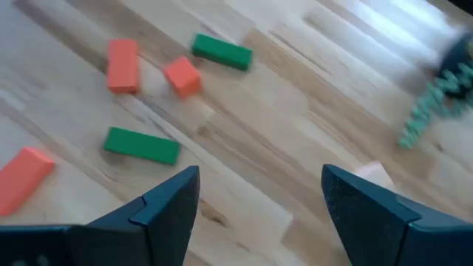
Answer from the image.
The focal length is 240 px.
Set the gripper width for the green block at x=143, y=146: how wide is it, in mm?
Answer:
Maybe 25 mm.
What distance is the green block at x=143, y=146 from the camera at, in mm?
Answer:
Close to 256 mm.
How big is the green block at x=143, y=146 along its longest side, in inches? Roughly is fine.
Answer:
My estimate is 3 in.
